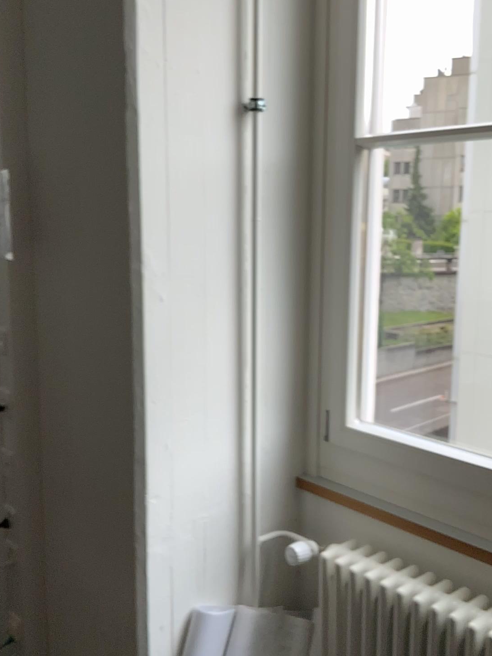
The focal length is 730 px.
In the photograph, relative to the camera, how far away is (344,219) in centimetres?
192

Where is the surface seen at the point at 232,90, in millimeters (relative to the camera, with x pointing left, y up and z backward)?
(30, 554, -1706)

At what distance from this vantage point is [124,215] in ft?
5.44

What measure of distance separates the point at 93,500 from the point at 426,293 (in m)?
1.18

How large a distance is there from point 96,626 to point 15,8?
1650 mm

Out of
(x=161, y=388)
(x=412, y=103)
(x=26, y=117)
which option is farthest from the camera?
(x=412, y=103)

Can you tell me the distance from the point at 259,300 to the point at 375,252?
1.33ft

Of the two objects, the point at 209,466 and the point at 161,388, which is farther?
the point at 209,466

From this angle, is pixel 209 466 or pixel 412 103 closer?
pixel 209 466

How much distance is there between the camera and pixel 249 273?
1805 mm

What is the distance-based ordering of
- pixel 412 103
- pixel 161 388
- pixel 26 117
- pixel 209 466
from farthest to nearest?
pixel 412 103, pixel 26 117, pixel 209 466, pixel 161 388

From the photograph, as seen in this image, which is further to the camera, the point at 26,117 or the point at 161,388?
the point at 26,117

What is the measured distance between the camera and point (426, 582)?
1675mm

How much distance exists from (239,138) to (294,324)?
50 centimetres

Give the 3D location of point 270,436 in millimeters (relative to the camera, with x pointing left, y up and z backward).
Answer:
(-64, -285, -1922)

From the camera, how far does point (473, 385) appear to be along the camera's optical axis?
11.2 feet

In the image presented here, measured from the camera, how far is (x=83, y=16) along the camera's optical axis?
1751mm

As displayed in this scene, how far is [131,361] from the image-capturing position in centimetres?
168

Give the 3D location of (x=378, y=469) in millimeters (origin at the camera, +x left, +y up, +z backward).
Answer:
(-342, -366, -1876)

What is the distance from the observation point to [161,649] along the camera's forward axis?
70.4 inches

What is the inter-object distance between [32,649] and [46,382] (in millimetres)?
898

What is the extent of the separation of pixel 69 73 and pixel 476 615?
5.15 ft

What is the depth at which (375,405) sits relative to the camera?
2.15 meters
